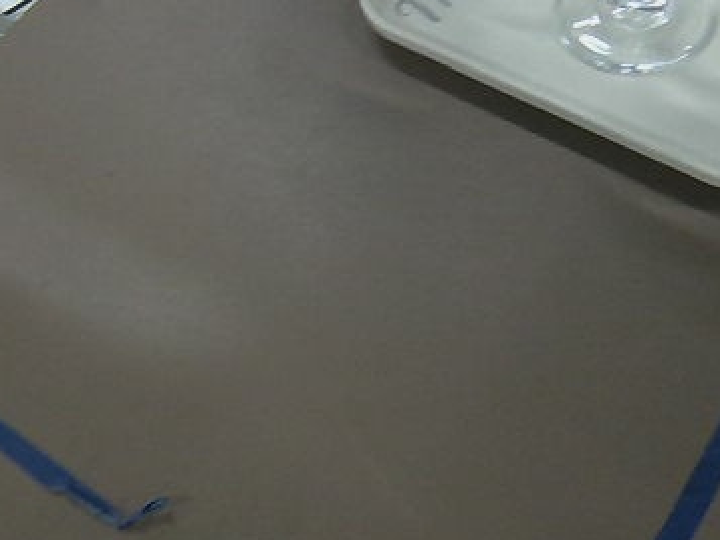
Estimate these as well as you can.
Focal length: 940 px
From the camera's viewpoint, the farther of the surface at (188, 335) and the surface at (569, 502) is the surface at (188, 335).
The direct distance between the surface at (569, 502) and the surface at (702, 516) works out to 4.4 cm.
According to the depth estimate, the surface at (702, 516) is 31.9 cm from the camera.
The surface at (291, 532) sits 34.3 cm from the camera.
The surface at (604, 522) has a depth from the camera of 32.4 cm.
